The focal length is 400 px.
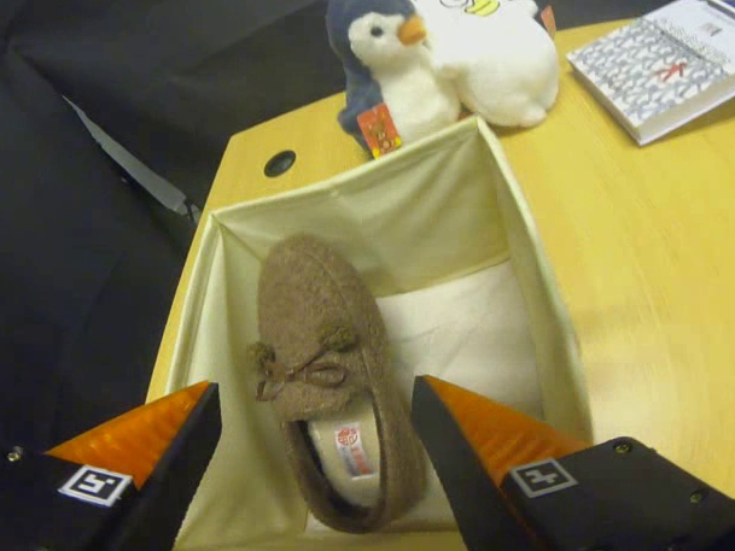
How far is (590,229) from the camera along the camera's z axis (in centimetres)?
31.2

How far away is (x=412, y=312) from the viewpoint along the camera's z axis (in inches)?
13.66

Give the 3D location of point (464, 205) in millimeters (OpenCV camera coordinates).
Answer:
(64, -51, 249)

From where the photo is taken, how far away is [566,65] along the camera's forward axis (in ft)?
1.300

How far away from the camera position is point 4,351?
17.45 inches

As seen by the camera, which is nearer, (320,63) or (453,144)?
(453,144)

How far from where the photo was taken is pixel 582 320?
0.285 metres

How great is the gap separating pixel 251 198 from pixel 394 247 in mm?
345

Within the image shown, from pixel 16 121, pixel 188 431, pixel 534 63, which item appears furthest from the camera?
pixel 16 121

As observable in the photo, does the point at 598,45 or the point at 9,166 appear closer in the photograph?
the point at 598,45

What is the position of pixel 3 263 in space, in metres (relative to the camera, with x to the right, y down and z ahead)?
(-0.608, 0.000, 0.458)

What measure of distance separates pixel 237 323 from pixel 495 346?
0.647 feet

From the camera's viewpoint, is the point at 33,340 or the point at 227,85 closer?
the point at 33,340

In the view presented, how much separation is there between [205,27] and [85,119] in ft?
1.210

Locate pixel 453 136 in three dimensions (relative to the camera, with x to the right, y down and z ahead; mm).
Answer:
(48, -84, 198)

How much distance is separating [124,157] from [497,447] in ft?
3.095

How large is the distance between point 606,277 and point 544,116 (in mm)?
218

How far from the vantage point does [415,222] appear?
26.2 cm

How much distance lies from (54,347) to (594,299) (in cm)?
79.2

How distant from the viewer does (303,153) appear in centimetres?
54.2

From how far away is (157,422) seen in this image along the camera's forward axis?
108 mm

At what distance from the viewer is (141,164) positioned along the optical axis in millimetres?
775

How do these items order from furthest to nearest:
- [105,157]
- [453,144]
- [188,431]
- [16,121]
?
1. [105,157]
2. [16,121]
3. [453,144]
4. [188,431]
